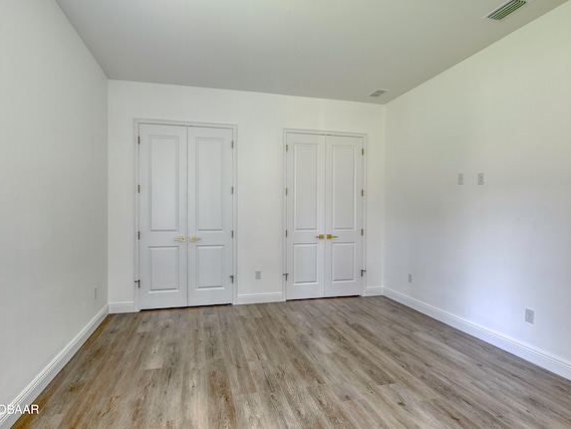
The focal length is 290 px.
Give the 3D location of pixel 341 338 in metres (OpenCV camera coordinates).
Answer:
(0.56, 1.23, 2.89)

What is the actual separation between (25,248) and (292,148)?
121 inches

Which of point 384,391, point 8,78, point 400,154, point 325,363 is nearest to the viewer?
point 8,78

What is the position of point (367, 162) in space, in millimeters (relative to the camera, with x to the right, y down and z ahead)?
(1230, -783, 4354)

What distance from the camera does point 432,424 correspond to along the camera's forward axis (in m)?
1.72

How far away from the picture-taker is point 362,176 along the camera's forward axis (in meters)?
4.33

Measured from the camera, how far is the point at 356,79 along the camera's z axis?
3500mm

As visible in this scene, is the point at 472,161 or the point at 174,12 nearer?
the point at 174,12

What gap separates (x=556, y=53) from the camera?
231cm

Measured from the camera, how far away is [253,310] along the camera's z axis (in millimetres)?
3628

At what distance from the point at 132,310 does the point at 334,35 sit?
3733 mm

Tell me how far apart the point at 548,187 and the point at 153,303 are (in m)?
4.20

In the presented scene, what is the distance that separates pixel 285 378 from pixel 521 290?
7.14 feet

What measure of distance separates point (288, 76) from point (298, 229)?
6.43 ft

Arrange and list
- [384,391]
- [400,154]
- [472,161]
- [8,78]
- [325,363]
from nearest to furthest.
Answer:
[8,78]
[384,391]
[325,363]
[472,161]
[400,154]

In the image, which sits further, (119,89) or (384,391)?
(119,89)

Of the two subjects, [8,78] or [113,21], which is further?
[113,21]

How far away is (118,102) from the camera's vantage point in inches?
136

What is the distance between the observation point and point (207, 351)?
2562 mm

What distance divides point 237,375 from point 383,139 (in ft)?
12.3

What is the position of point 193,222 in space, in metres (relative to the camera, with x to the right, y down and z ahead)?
(-1.20, 0.10, 3.70)

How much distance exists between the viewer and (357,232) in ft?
14.1

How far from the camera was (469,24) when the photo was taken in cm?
246
